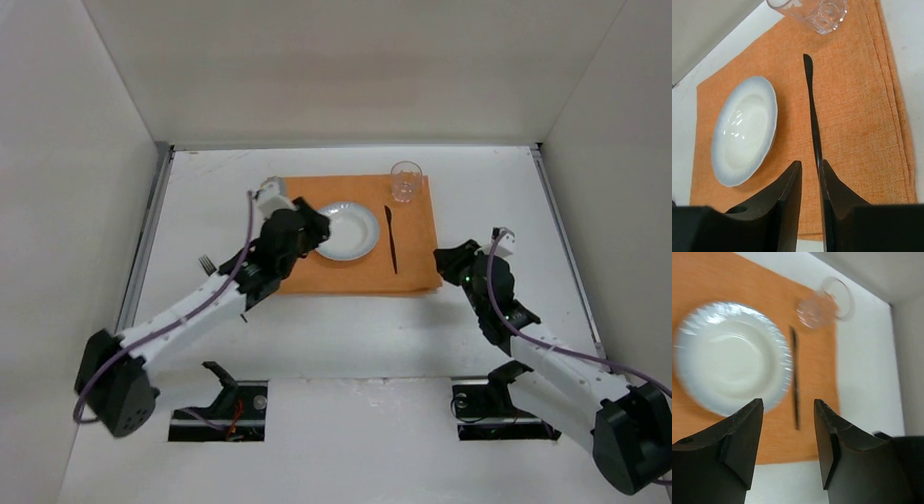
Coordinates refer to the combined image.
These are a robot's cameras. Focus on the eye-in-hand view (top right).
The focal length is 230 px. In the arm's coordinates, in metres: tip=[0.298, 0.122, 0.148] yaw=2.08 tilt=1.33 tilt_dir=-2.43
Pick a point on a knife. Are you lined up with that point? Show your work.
Knife: at (811, 109)
Where the gripper would land if lowered straight down: (882, 185)
Error right in the picture ≈ -0.091 m
Error up in the picture ≈ 0.115 m
Picture right, in the arm's axes = (cos(yaw), sin(yaw)) = (cos(2.08), sin(2.08)) = (-0.487, 0.873)
Picture up, in the arm's axes = (-sin(yaw), cos(yaw)) = (-0.873, -0.487)
Move = error right * picture right + error up * picture up = -0.091 * (-0.487, 0.873) + 0.115 * (-0.873, -0.487) = (-0.056, -0.135) m
Target = tip + move = (0.298, 0.122) + (-0.056, -0.135) = (0.242, -0.013) m
Distance to move = sqrt((-0.056)^2 + (-0.135)^2) = 0.146 m
Lined up (within 0.02 m)? 0.146 >= 0.02, so no
